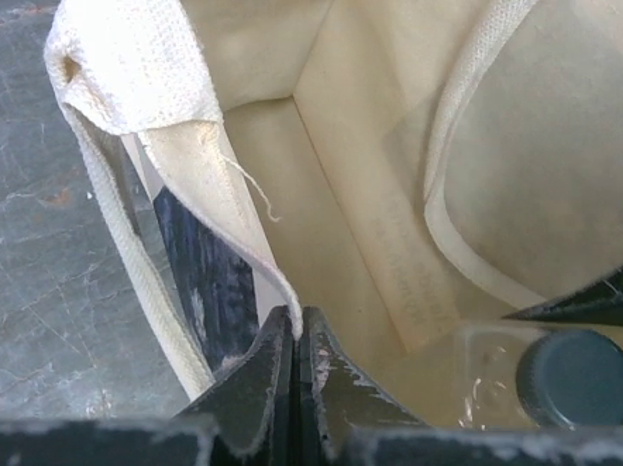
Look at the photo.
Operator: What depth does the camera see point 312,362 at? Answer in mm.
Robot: 103 millimetres
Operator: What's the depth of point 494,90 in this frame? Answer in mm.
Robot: 267 millimetres
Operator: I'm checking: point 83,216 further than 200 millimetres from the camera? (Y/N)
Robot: Y
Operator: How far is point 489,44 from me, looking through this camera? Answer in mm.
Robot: 255 millimetres
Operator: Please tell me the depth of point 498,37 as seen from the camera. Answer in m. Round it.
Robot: 0.25 metres
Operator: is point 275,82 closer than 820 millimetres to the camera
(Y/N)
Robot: Y
